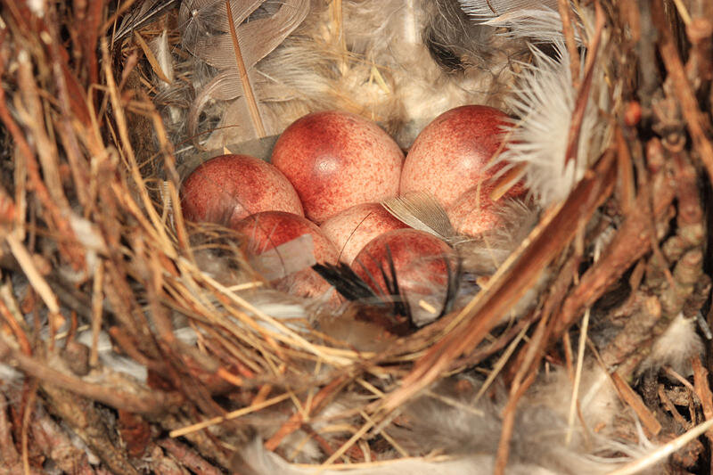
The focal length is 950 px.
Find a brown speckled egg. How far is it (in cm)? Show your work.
Position in the image: (338, 162)
Edge pixels: (273, 153), (400, 171)
Span in the image = √((400 - 273)² + (171 - 153)²) = 128 px
Actual span ≈ 1.5 cm
Depth = focal length × actual span / span in the image = 950 × 1.5 / 128 = 11.1 cm
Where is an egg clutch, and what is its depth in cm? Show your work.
Position in the image: (352, 207)
Edge pixels: (186, 217), (523, 196)
Span in the image = √((523 - 186)² + (217 - 196)²) = 338 px
Actual span ≈ 3.7 cm
Depth = focal length × actual span / span in the image = 950 × 3.7 / 338 = 10.4 cm
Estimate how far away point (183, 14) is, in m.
0.115
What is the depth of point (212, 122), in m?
0.122
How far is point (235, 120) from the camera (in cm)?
12.1
